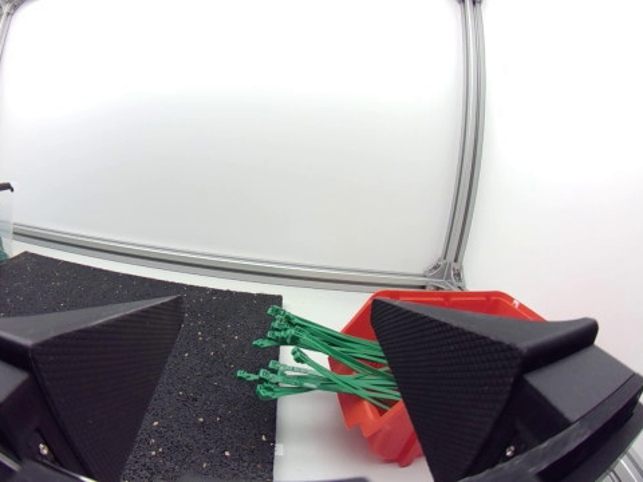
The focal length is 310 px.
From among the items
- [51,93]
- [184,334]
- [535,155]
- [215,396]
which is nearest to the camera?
[215,396]

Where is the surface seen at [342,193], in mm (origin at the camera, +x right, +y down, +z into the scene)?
(44, -97, 624)

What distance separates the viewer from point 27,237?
1.709 feet

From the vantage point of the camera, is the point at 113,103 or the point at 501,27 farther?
the point at 113,103

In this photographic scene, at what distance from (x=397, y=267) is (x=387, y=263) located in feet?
0.083

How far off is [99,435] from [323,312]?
47.4 cm

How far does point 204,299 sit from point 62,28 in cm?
81.3

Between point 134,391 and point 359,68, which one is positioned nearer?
point 134,391

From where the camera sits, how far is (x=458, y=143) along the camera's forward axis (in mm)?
615

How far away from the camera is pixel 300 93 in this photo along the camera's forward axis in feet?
1.847

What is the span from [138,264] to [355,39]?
0.671 metres

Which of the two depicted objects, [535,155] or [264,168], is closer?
[535,155]

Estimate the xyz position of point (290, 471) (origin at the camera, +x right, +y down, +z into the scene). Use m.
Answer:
(-0.019, 0.198, 0.205)

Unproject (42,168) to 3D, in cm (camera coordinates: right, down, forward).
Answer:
(-71.5, -18.3, 52.3)

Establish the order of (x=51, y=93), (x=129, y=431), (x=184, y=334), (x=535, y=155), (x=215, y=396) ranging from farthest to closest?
(x=51, y=93) → (x=535, y=155) → (x=184, y=334) → (x=215, y=396) → (x=129, y=431)

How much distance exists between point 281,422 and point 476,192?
1.881 ft

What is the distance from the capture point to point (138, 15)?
1.517ft

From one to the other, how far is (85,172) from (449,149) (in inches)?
33.33

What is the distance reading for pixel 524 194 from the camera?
1.462ft

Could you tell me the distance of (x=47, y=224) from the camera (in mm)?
562

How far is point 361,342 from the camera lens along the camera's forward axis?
1.005 feet

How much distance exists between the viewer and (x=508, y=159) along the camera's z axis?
0.489 meters

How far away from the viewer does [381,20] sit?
532 mm
